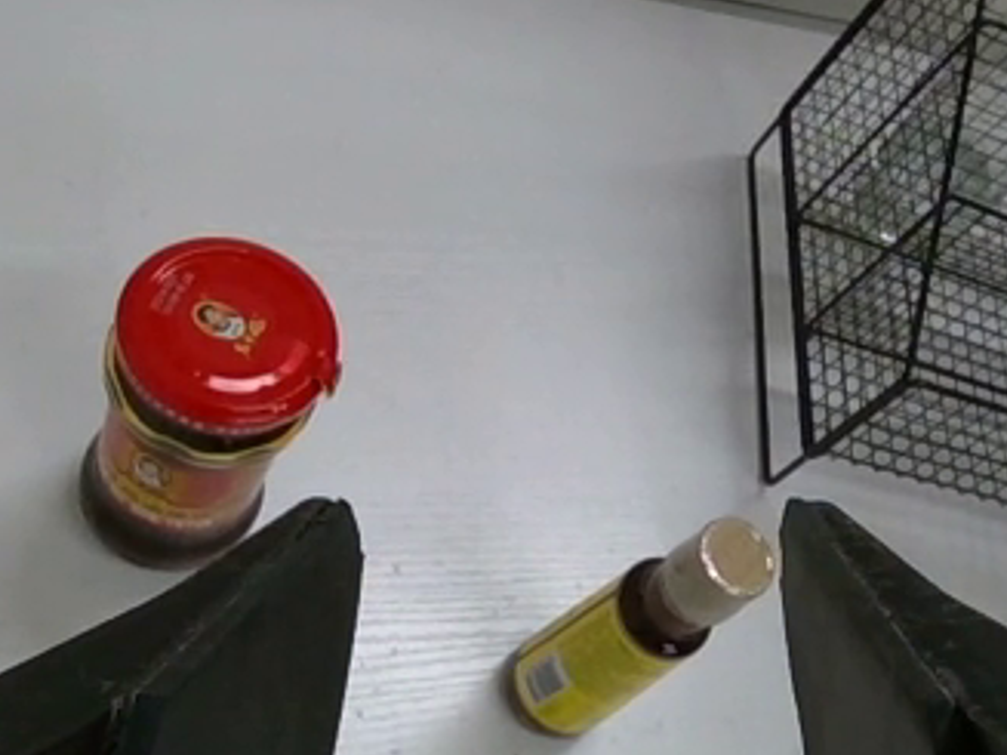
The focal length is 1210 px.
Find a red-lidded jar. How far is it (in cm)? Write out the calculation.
Pixel: (226, 334)
Endpoints: (106, 375), (297, 434)
Span in pixels = sqrt((297 - 106)**2 + (434 - 375)**2) = 200 px
Real span ~ 5.8 cm
Distance from the camera = focal length * real span / span in pixels = 1210 * 5.8 / 200 = 35.1 cm
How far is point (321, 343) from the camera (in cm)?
36.8
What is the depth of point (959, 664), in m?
0.090
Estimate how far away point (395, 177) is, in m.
0.588
